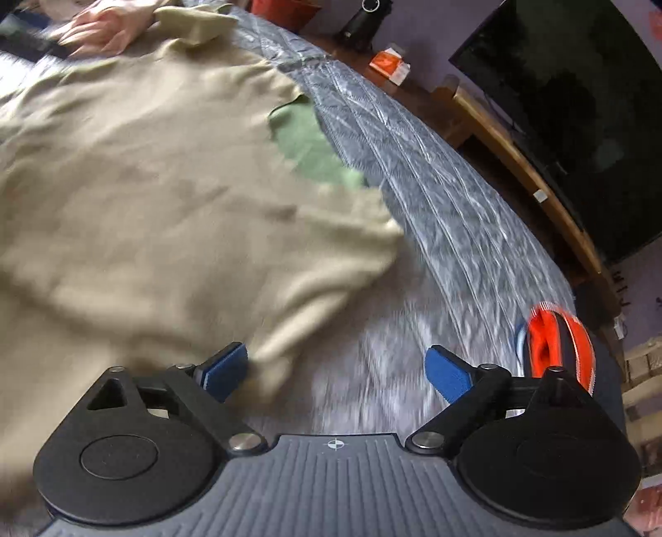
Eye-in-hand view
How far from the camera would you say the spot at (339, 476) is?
5.0 cm
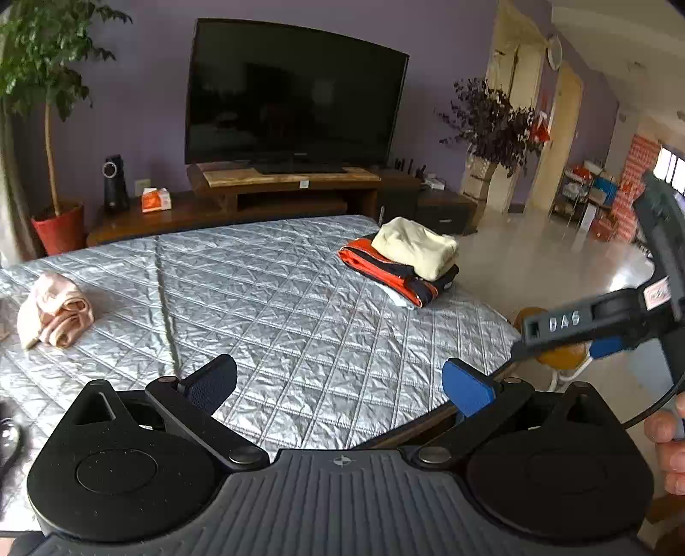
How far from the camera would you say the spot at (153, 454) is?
5.7 cm
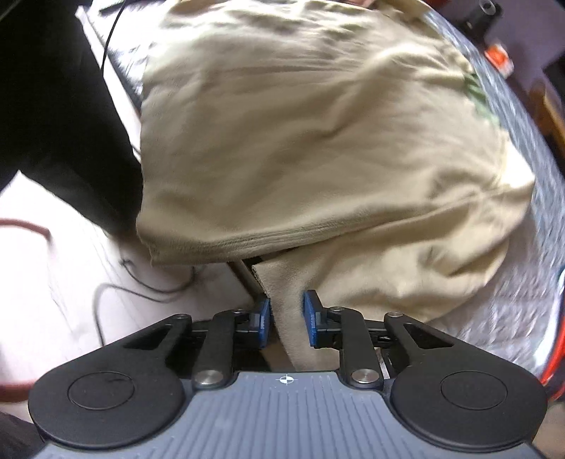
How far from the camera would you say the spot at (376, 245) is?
18.9 cm
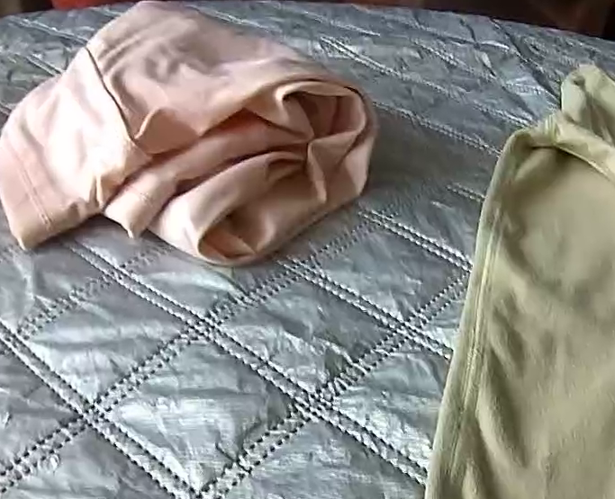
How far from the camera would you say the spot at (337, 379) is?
21.6 cm
